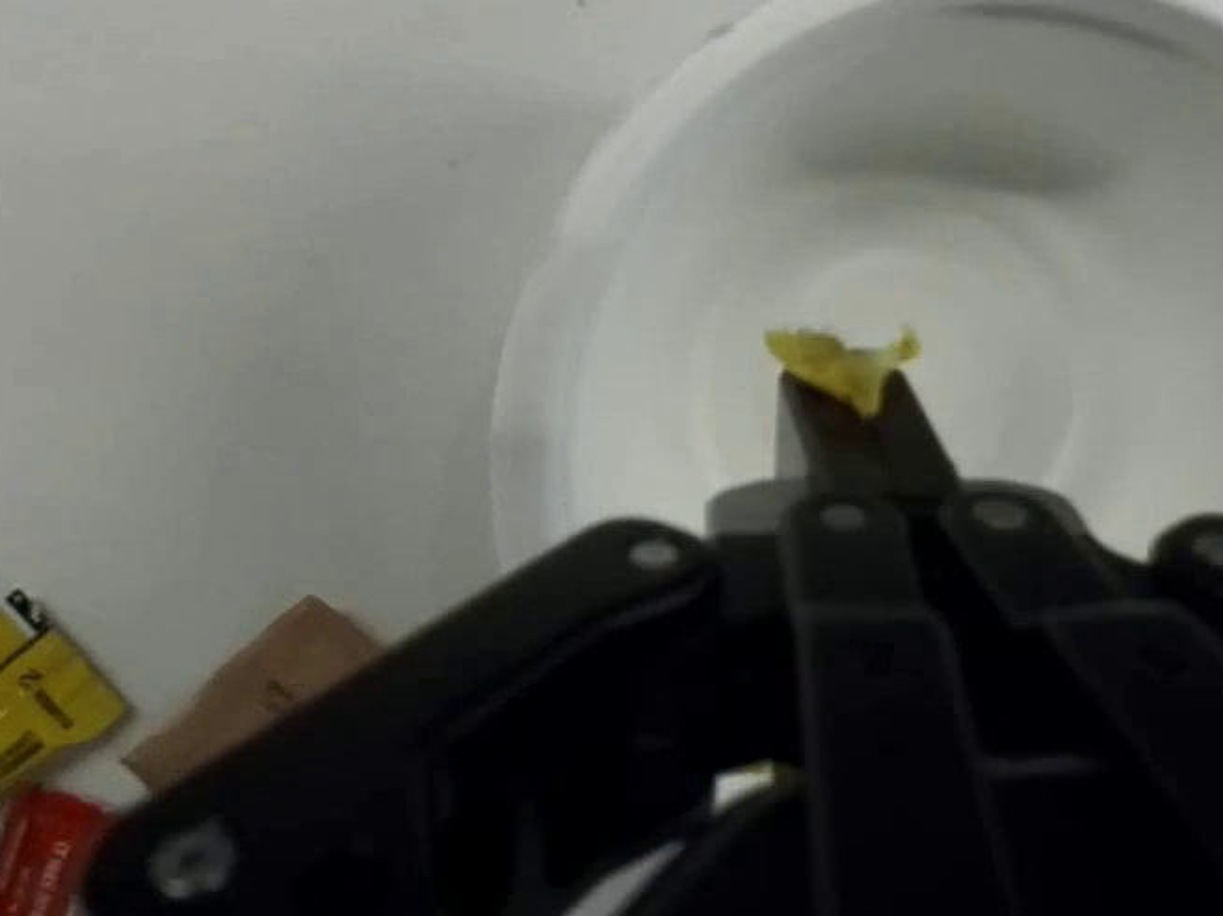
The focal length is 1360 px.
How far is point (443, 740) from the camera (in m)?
0.10
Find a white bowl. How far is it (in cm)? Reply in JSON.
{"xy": [1021, 145], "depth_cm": 24.2}
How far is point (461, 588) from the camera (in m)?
0.26
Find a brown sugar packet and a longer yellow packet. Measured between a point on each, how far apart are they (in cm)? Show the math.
Brown sugar packet: at (311, 647), depth ≈ 25.1 cm
Longer yellow packet: at (6, 703), depth ≈ 24.3 cm
Difference across the image ≈ 5.3 cm
Depth difference = 25.1 - 24.3 = 0.8 cm
Total distance = √(difference across the image² + depth difference²) = √(5.3² + 0.8²) = 5.4 cm
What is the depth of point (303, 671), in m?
0.25
